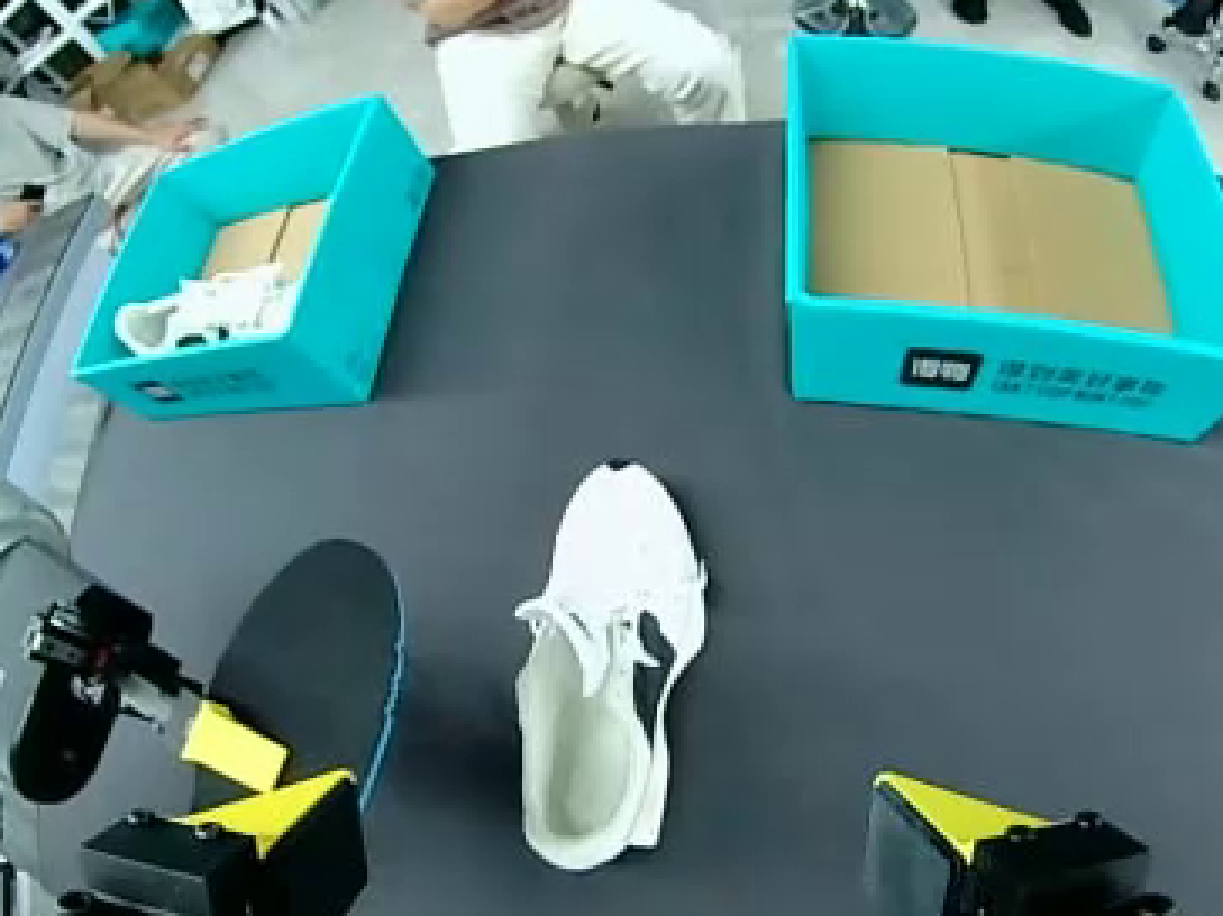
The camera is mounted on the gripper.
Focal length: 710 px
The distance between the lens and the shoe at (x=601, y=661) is 40 centimetres.
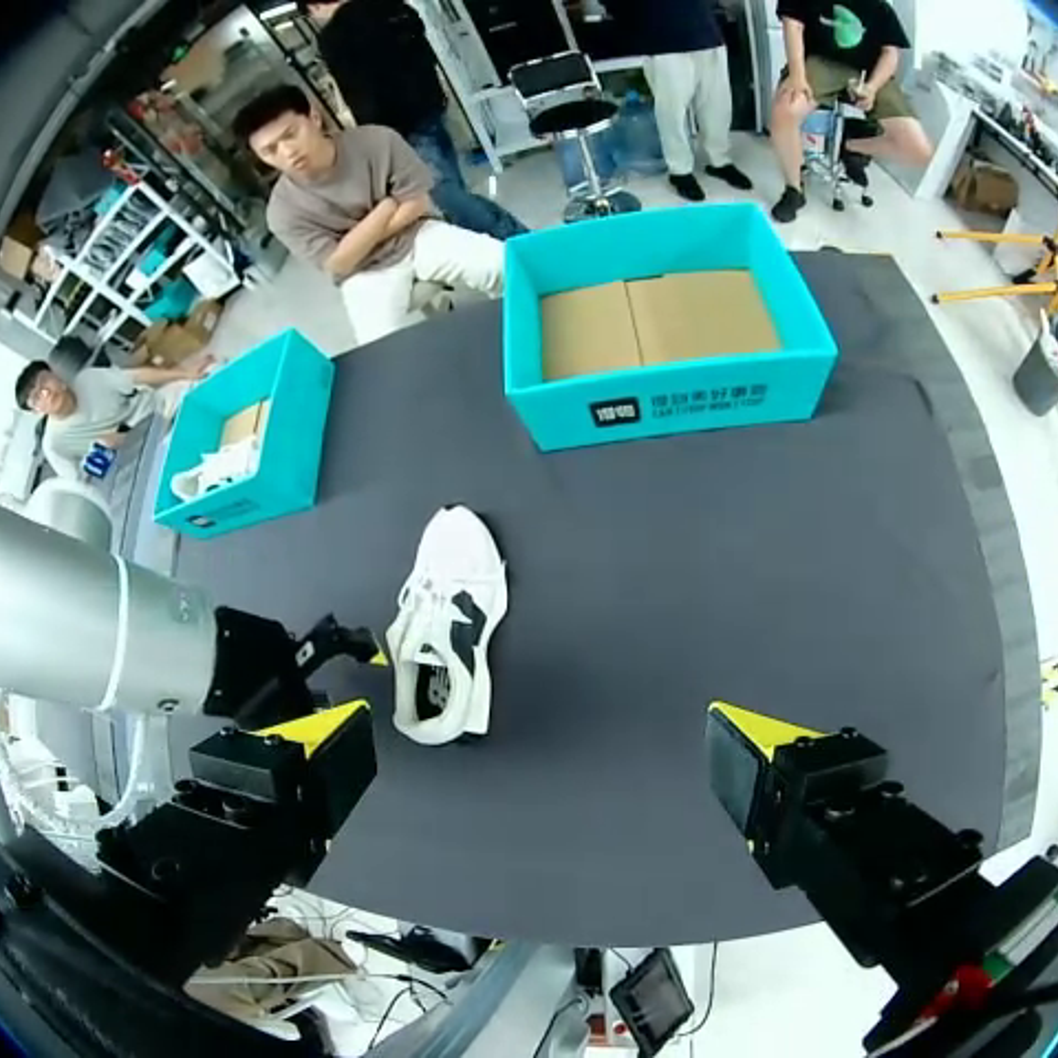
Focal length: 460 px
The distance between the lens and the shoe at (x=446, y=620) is 50 centimetres.
